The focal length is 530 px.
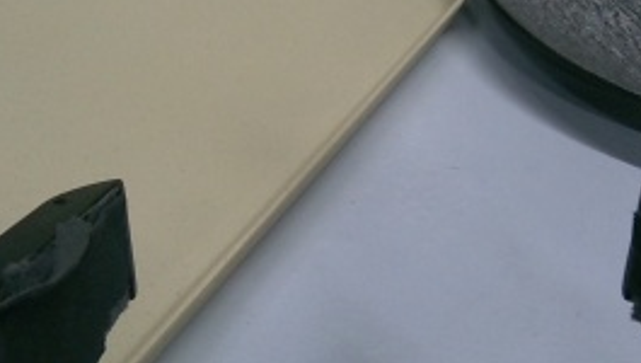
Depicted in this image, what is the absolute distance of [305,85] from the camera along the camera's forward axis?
0.208 metres

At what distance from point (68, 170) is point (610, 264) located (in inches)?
7.24

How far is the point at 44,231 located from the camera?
73 millimetres

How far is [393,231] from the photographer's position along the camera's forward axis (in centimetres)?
17.1

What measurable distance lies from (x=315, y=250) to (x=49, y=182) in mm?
94

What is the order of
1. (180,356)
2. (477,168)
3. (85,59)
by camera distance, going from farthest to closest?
(85,59), (477,168), (180,356)

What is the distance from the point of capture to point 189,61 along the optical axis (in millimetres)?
217

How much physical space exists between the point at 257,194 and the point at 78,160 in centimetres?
6.6

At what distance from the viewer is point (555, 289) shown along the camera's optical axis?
0.528 ft

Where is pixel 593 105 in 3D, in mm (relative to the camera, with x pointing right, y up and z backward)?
(111, 31, -209)

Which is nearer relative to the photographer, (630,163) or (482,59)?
(630,163)

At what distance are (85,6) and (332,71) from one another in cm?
12.0

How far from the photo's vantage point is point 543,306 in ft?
0.517

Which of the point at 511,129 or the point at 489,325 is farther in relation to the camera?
the point at 511,129

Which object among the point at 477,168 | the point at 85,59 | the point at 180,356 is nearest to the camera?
the point at 180,356

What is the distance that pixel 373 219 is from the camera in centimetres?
17.3

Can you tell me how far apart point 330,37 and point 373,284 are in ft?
0.379

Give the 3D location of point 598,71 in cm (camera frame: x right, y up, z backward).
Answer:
(10.9, 4.3, -20.1)

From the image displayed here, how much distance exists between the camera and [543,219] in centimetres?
17.6

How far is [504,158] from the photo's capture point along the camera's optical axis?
19.1cm

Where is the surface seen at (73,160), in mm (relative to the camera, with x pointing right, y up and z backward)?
(-87, 7, -186)

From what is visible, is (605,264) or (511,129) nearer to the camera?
(605,264)

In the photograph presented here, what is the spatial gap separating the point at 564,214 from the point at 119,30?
0.194m
